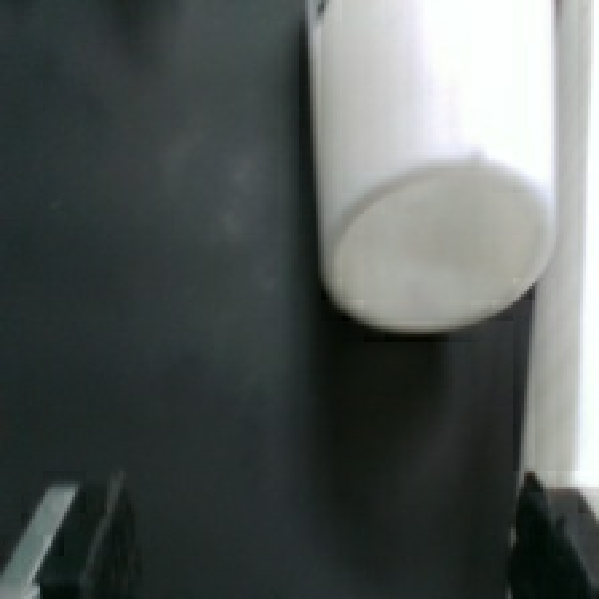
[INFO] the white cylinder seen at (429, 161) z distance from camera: 0.09 m.
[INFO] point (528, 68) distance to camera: 0.10 m.
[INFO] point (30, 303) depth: 0.14 m.
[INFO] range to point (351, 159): 0.10 m.
